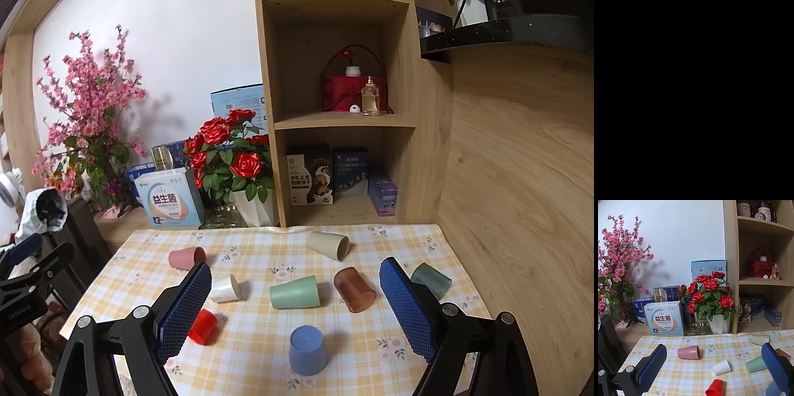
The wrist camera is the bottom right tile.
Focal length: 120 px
the red cup at (715,389) distance from lens: 30.4 cm
direct distance the point at (717,214)–the red cup at (715,389): 115.5 cm
the point at (713,320) camera range: 69.0 cm
the point at (622,369)–the point at (689,383) distance: 39.2 cm
more remote of the point at (791,305) and the point at (689,383): the point at (791,305)
